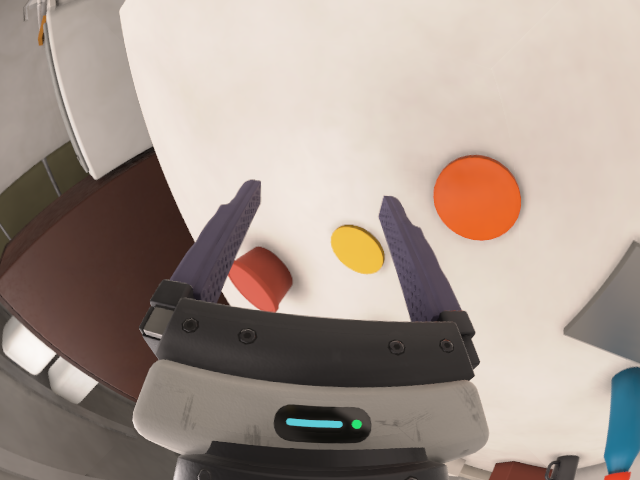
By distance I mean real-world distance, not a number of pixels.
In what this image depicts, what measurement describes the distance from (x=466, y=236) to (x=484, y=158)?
0.067 metres

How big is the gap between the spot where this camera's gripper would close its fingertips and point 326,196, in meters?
0.094

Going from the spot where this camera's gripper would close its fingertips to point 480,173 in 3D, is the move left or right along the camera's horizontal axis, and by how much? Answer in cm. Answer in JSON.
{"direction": "right", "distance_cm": 10.9}

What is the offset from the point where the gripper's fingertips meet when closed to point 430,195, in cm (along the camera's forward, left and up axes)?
(2.3, -8.8, 0.8)

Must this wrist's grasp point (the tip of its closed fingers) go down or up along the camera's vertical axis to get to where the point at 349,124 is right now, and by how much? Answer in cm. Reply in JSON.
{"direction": "up", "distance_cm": 6.7}

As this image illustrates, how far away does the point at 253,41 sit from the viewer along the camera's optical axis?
0.600 feet

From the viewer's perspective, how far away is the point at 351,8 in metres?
0.125

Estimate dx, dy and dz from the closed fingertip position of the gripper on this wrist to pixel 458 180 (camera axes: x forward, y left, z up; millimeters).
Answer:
(-7, -98, 15)

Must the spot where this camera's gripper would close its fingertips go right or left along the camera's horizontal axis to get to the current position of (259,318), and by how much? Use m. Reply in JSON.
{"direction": "left", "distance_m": 0.016}

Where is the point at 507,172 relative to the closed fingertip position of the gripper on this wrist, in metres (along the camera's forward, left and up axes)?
(-0.033, -0.124, 0.018)

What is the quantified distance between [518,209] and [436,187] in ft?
0.215

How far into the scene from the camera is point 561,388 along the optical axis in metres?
0.192

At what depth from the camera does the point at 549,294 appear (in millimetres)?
159

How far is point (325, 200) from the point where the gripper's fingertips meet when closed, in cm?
9.8

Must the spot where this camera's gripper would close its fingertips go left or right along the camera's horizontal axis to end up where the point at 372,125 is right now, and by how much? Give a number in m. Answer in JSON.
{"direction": "right", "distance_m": 0.040}

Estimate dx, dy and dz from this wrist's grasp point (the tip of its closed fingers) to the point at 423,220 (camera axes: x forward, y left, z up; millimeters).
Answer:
(41, -89, -11)

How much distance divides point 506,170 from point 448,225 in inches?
2.63

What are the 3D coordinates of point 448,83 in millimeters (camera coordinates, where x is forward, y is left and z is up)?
(128, -83, 102)

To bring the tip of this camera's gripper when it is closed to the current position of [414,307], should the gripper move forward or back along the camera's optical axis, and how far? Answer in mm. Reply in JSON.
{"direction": "back", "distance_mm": 69}

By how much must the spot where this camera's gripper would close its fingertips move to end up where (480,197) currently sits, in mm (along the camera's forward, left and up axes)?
(-11, -114, 3)
